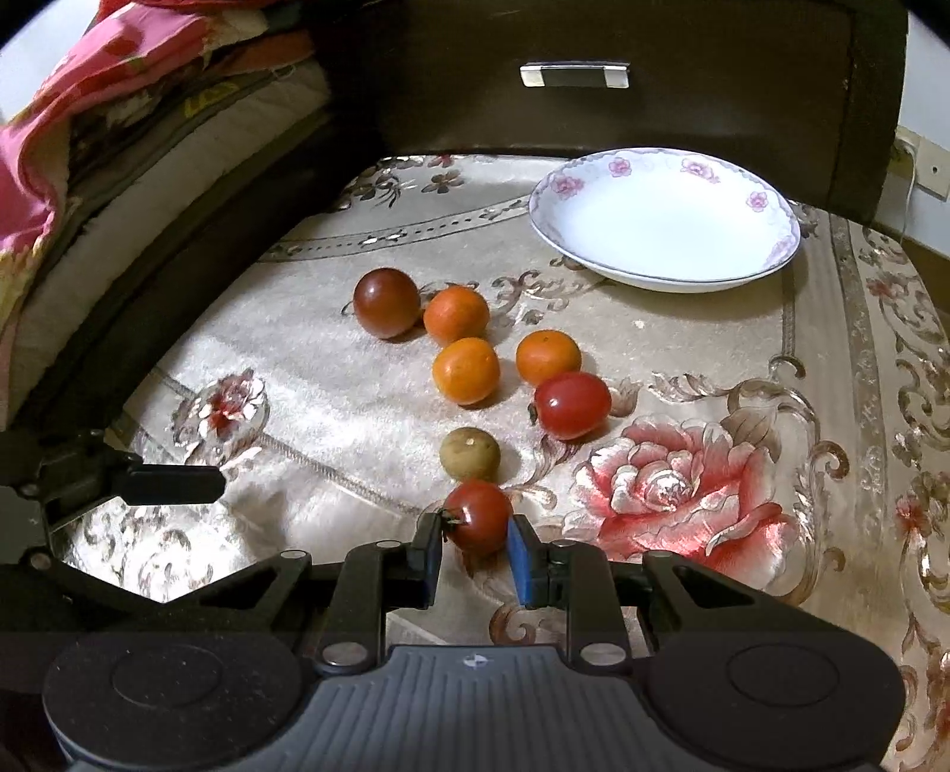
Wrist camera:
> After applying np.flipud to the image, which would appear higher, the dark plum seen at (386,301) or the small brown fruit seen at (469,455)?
the small brown fruit
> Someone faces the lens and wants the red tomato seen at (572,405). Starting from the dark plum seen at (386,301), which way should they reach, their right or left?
left
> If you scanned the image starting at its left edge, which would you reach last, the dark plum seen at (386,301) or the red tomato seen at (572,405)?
the red tomato
